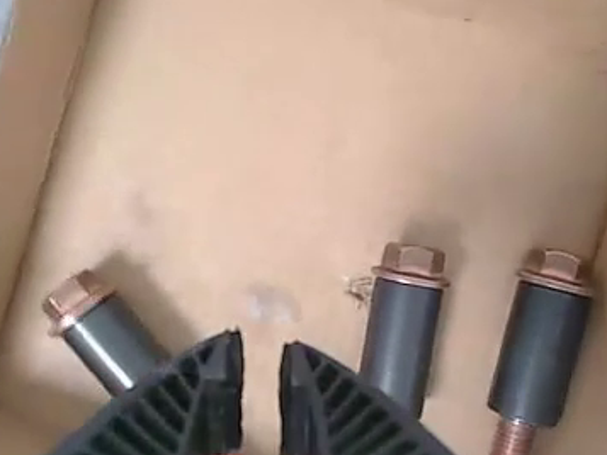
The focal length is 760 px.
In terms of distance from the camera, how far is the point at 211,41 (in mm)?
207

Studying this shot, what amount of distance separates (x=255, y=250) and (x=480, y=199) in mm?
62

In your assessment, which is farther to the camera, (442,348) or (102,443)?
(442,348)

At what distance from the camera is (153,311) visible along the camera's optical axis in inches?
8.15

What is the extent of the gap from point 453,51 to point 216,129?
0.067m

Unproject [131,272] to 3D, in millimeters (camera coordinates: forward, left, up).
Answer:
(207, 46, -12)

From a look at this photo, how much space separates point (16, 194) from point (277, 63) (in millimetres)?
76

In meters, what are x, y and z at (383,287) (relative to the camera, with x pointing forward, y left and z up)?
(0.191, -0.020, -0.015)

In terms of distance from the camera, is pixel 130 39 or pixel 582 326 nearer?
pixel 582 326

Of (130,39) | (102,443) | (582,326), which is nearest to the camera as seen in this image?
(102,443)

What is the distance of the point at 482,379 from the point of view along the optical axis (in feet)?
0.667

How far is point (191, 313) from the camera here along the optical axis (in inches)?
8.14

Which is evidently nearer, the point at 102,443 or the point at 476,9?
the point at 102,443

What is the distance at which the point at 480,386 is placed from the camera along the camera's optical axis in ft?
0.666

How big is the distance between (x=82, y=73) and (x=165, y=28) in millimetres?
26

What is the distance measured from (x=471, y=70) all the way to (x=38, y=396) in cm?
14.6

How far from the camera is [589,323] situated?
0.636 feet

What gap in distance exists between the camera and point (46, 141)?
0.670 feet

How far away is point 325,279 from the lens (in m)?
0.206

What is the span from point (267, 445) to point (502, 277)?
0.254 ft

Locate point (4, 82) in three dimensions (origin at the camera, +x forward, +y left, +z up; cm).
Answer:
(17.7, 6.8, 3.3)

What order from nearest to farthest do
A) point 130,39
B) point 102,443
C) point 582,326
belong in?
point 102,443 → point 582,326 → point 130,39

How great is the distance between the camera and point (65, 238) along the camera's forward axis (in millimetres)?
208
